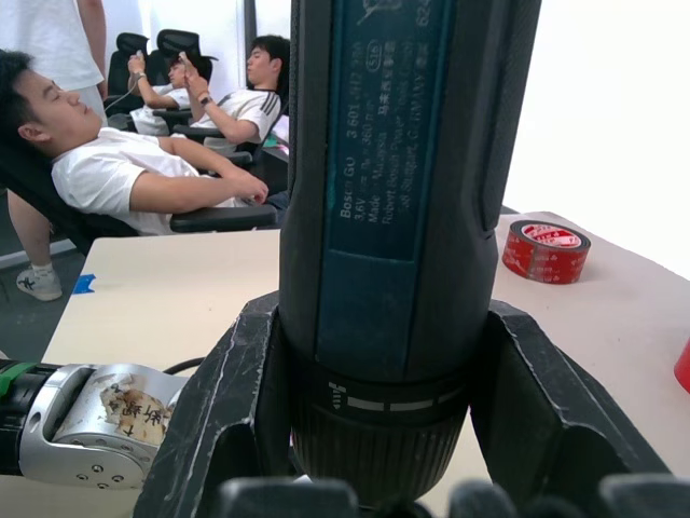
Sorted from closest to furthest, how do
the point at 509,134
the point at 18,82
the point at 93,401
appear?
the point at 509,134 → the point at 93,401 → the point at 18,82

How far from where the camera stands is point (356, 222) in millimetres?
60

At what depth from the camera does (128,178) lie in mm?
951

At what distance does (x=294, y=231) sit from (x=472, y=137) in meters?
0.029

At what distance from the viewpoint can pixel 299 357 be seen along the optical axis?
0.072 metres

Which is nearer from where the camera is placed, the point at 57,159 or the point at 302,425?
the point at 302,425

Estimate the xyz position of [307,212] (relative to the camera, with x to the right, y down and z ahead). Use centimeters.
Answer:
(-0.6, -0.7, 6.3)

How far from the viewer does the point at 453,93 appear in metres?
0.055

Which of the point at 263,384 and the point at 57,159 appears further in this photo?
the point at 57,159

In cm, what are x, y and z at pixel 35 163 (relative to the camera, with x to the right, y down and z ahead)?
(-73.8, -22.0, 99.7)

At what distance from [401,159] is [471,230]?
0.015m

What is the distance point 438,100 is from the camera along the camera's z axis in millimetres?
55

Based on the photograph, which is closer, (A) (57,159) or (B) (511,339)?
(B) (511,339)

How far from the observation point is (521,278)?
0.570 m

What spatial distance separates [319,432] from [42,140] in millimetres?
1210

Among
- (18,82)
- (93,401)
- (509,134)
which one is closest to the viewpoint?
(509,134)

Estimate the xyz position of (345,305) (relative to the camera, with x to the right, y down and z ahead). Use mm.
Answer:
(0, 7, 64)

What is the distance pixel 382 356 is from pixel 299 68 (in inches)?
1.74

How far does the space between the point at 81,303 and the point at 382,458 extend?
1.525ft

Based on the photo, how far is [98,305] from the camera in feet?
1.451

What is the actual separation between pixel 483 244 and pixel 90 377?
0.249 m

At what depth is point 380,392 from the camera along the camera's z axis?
0.069 metres

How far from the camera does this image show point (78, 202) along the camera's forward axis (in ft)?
3.187
